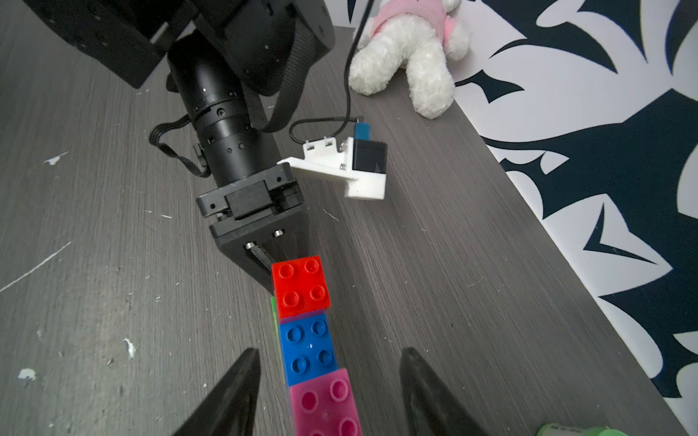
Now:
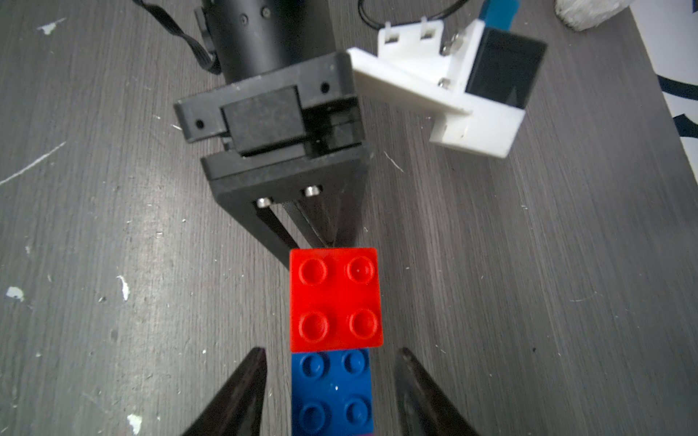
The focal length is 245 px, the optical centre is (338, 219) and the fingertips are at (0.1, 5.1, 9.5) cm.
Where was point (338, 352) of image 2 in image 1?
[308, 319]
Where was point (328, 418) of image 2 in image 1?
[308, 363]
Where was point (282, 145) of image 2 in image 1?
[259, 210]
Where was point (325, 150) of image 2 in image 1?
[282, 210]
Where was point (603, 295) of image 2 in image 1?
[486, 277]
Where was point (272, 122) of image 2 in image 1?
[253, 199]
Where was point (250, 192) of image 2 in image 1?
[241, 240]
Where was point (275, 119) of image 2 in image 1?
[254, 197]
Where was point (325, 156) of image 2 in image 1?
[283, 212]
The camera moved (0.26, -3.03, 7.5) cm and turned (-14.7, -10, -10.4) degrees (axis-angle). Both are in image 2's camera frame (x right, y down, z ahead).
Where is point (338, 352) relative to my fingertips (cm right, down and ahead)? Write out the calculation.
Match in image 1: (308, 319)
Lens distortion: small
Without the rotation = (308, 319) rotated by (14.7, 10, 10.4) degrees = (341, 248)
Shift in y = 248 - 352 = -104 px
Pixels from centre = 248 - 219 = 29 px
Depth = (focal length * move down - pixels from centre * move ahead) / shift = (245 * (-3.03) - 29 * 7.5) / (-104) = (-742.35 - 217.5) / (-104) = -959.85 / (-104) = 9.2 cm
Right of the camera ~ 0.0 cm
Down from the camera ~ 4.7 cm
Offset = (right, down, depth) - fingertips = (0.0, 4.7, 9.2) - (0.1, 5.1, 9.5) = (-0.1, -0.4, -0.3) cm
Would the fingertips close on that exact spot? yes
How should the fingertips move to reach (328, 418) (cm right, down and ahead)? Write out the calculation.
Match in image 1: (308, 363)
Lens distortion: small
Without the rotation = (308, 363) rotated by (14.7, 10, 10.4) degrees = (334, 284)
Shift in y = 284 - 418 = -134 px
Pixels from centre = 284 - 219 = 65 px
Depth = (focal length * move down - pixels from centre * move ahead) / shift = (245 * (-3.03) - 65 * 7.5) / (-134) = (-742.35 - 487.5) / (-134) = -1229.85 / (-134) = 9.2 cm
Right of the camera ~ -0.4 cm
Down from the camera ~ 7.0 cm
Offset = (right, down, depth) - fingertips = (-0.4, 7.0, 9.2) - (0.1, 5.1, 9.5) = (-0.5, 1.9, -0.3) cm
Would the fingertips close on that exact spot? maybe
